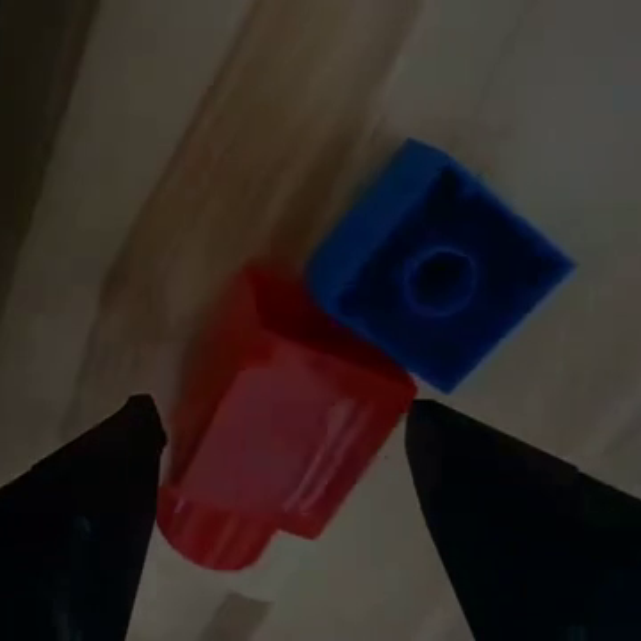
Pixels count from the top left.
Would nudging the small square blue block @ column 433, row 269 leftward in the camera's view give it more room from the red block @ column 296, row 397?
1) no
2) yes
1
Within the frame, could more equal-width items be lined up side by side to the right of the small square blue block @ column 433, row 269 than to its left?
1) no
2) yes
1
